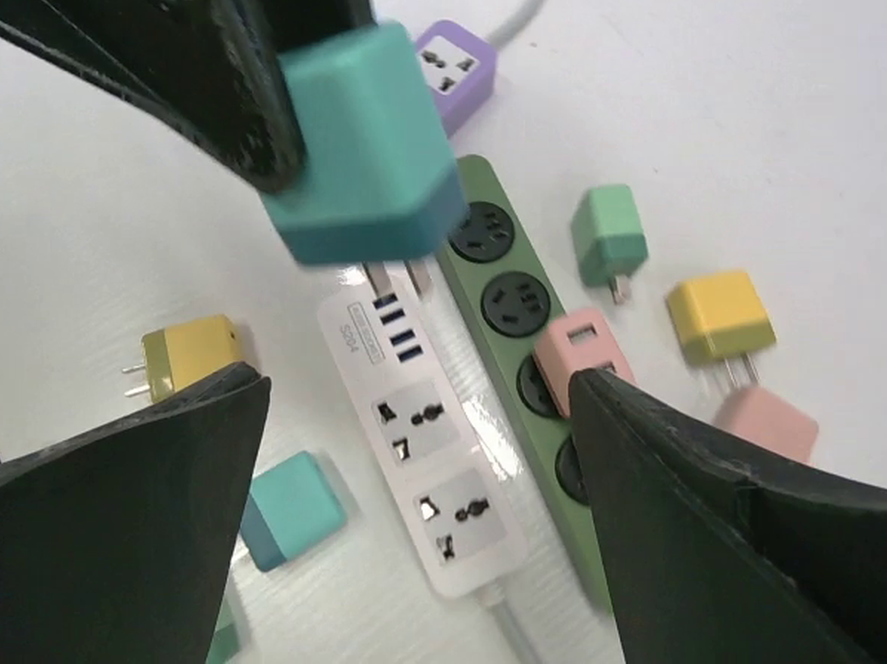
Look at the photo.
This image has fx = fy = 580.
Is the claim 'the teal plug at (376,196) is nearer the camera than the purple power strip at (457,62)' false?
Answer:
no
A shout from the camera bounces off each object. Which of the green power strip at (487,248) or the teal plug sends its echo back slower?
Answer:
the green power strip
